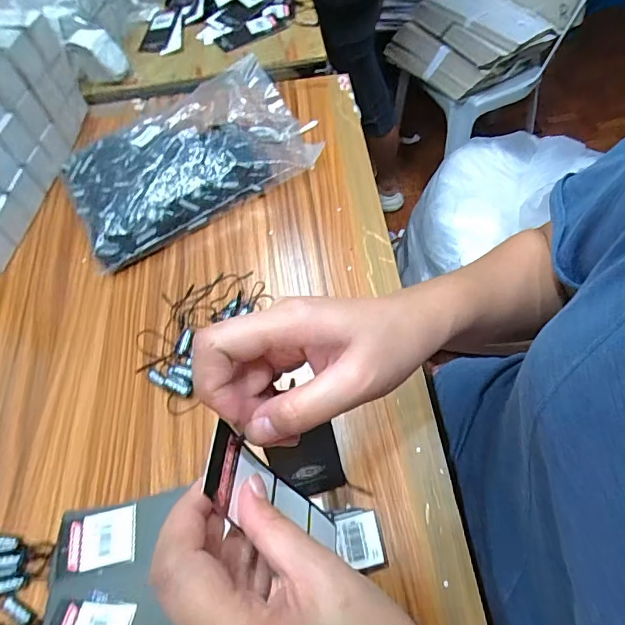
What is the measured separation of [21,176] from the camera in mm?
545

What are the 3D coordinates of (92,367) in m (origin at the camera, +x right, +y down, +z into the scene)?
(-0.199, 0.049, 0.458)

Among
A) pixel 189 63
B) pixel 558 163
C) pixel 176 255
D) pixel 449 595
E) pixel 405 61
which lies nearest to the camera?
pixel 449 595

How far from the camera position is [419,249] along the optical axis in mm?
1113

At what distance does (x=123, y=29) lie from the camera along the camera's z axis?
69.2 centimetres

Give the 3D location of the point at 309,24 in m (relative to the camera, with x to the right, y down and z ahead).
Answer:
(-0.002, -0.458, 0.692)

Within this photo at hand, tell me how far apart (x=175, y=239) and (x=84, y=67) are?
1.051ft

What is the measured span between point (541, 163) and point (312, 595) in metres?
1.075

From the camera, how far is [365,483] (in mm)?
372

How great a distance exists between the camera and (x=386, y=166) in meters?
1.718

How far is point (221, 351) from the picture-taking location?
191 mm

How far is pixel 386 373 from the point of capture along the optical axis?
0.686 feet

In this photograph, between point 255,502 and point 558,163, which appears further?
point 558,163

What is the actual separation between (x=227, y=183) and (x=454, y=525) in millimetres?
419

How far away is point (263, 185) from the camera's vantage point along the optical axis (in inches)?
21.02

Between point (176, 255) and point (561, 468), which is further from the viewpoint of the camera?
point (176, 255)

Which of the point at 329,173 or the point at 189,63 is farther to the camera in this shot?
the point at 189,63

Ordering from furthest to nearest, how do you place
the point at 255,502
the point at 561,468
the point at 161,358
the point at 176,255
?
the point at 176,255 → the point at 161,358 → the point at 561,468 → the point at 255,502

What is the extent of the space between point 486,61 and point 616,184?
115.0 cm

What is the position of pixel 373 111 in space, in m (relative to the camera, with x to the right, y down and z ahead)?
(0.181, -0.580, 1.246)

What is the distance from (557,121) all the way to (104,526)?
86.87 inches

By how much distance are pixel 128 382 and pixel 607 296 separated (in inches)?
15.77

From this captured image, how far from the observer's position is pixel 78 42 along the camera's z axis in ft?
2.057
